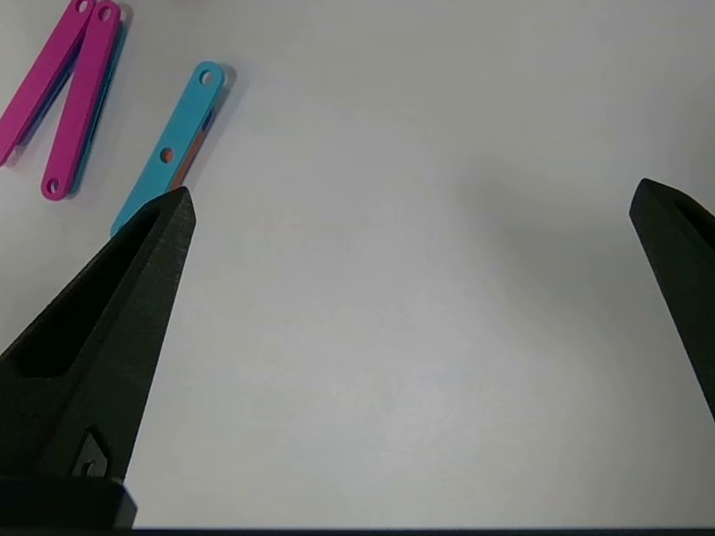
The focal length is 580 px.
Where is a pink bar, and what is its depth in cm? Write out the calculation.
Position in the image: (100, 37)
Endpoints: (53, 200), (111, 1)
Apparent size = √((111 − 53)² + (200 − 1)²) = 207 px
True size ≈ 12.9 cm
Depth = focal length × true size ÷ apparent size = 580 × 12.9 ÷ 207 = 36.1 cm
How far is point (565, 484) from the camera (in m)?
0.255
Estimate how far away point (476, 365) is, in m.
0.273
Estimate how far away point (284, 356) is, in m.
0.302
